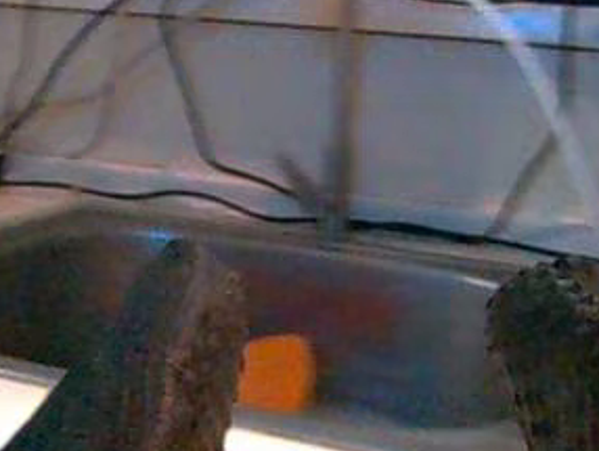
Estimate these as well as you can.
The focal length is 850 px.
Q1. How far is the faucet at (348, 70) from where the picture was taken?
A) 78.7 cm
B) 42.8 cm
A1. A)

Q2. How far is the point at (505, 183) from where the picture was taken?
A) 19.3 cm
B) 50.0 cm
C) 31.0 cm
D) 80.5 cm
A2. D)

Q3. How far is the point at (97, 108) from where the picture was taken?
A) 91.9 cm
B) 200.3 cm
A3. A)

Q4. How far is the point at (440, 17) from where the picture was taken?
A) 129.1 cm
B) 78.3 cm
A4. B)

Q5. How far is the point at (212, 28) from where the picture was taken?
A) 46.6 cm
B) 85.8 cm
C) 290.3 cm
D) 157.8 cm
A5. B)

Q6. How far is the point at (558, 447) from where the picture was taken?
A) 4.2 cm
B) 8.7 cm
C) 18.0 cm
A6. B)

